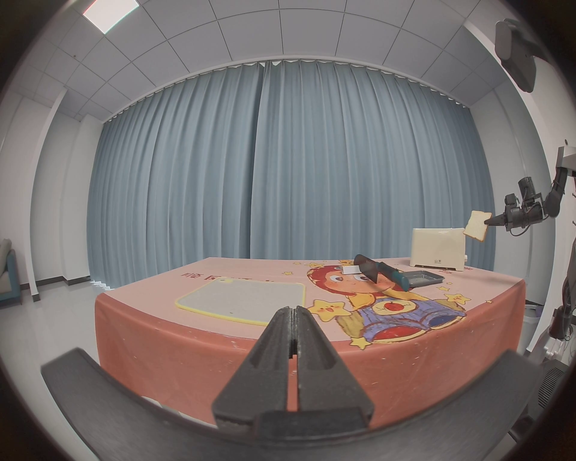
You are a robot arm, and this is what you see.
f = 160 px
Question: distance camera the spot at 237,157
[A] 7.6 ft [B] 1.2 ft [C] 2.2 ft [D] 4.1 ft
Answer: [D] 4.1 ft

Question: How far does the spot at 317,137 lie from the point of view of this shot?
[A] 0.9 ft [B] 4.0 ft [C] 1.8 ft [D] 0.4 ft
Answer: [B] 4.0 ft

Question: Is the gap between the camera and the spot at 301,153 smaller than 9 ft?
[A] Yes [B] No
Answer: [A] Yes

